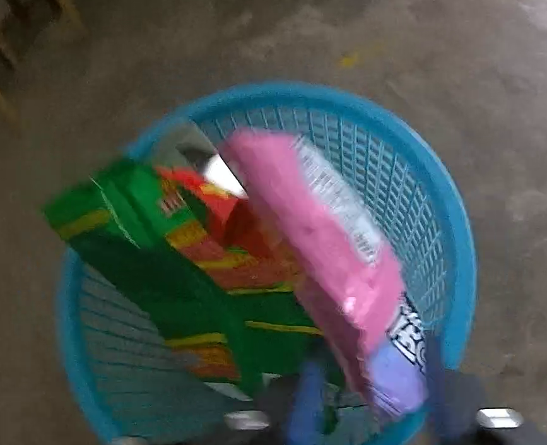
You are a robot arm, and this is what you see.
Please report the distance between the lens and the point at column 546, row 73. Report lengths in millimetres. Answer in JSON. Answer: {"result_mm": 472}
Figure out whether the point at column 353, row 72 or the point at column 340, row 117 is nearer the camera. Answer in JSON. Answer: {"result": "point at column 340, row 117"}
which of the point at column 497, row 23 and the point at column 80, row 50 does the camera see from farther away
Answer in JSON. Answer: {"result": "point at column 80, row 50"}
Looking at this photo, what's the depth of the point at column 489, row 206? Report lengths in millimetres. Answer in JSON. Answer: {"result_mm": 405}
